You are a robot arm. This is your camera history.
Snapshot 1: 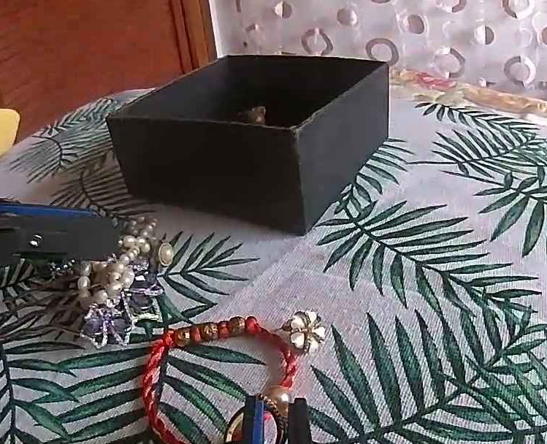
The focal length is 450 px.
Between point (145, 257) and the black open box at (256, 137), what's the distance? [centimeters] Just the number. 7.6
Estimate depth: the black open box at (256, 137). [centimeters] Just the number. 20.0
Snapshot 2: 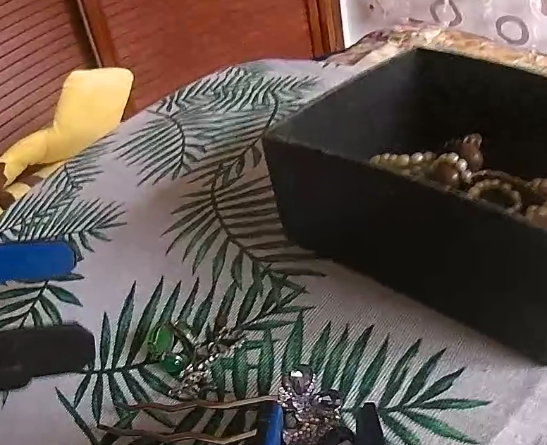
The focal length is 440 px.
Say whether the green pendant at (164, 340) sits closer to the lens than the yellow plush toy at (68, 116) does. yes
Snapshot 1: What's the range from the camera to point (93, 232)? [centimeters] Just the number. 18.0
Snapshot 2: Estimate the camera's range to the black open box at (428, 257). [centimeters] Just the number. 13.9
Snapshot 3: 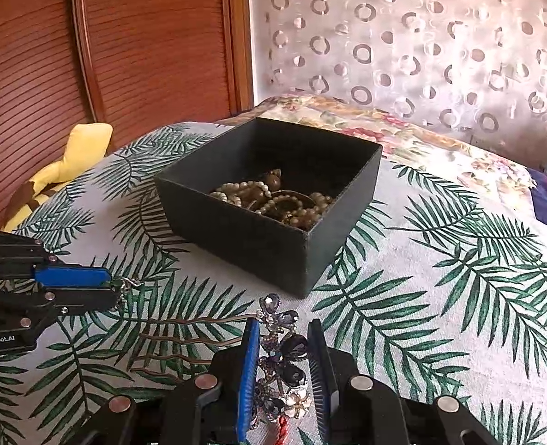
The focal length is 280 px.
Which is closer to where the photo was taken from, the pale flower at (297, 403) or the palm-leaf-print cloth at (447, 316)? pale flower
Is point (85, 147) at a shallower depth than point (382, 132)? yes
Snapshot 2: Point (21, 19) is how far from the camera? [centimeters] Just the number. 67.5
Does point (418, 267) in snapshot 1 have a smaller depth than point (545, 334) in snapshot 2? no
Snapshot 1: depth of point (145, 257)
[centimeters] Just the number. 20.9
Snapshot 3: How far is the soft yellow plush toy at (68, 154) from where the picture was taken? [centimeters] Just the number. 50.0
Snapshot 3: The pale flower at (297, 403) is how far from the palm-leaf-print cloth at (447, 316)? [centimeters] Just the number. 11.2
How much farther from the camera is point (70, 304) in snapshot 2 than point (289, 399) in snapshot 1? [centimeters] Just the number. 6.4
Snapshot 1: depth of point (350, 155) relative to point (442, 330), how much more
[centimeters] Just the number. 8.6
